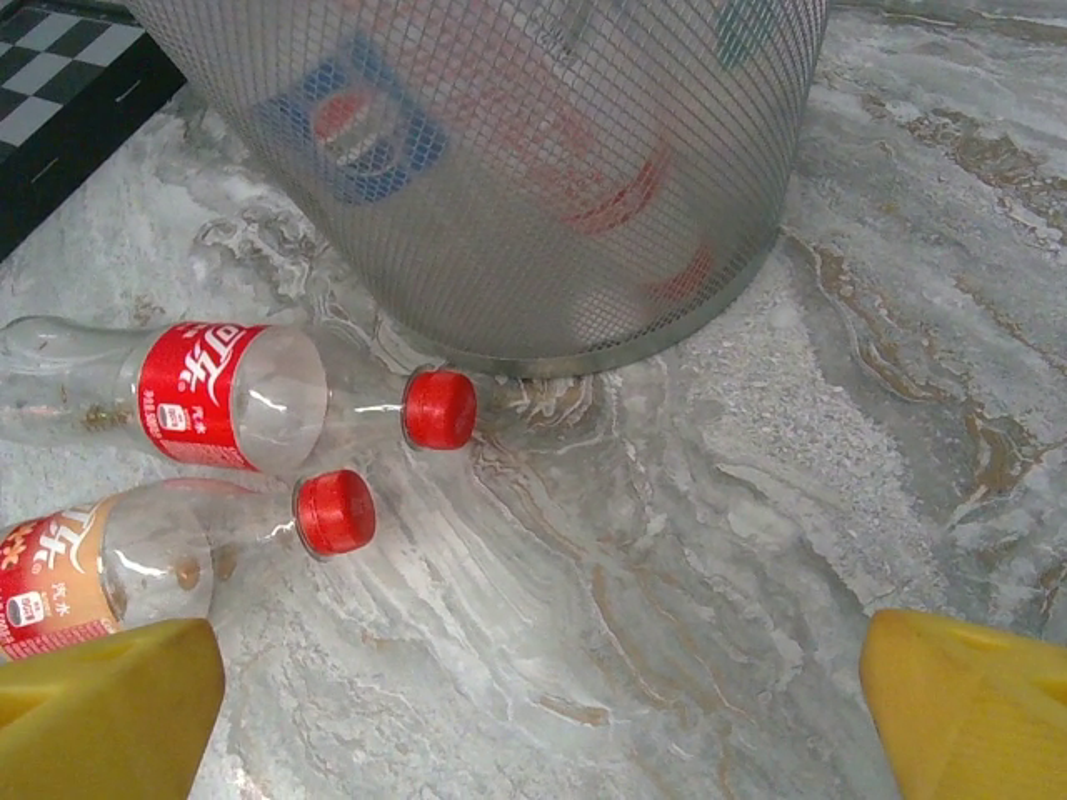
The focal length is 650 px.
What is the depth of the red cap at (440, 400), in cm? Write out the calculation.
Real size ≈ 2.9 cm
Edge pixels: (440, 370), (440, 449)
Size in pixels = 449 - 370 = 79 px
Depth = focal length * real size / size in pixels = 650 * 2.9 / 79 = 23.9 cm
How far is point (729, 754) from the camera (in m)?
0.204
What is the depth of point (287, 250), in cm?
36.5
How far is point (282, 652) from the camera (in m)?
0.252
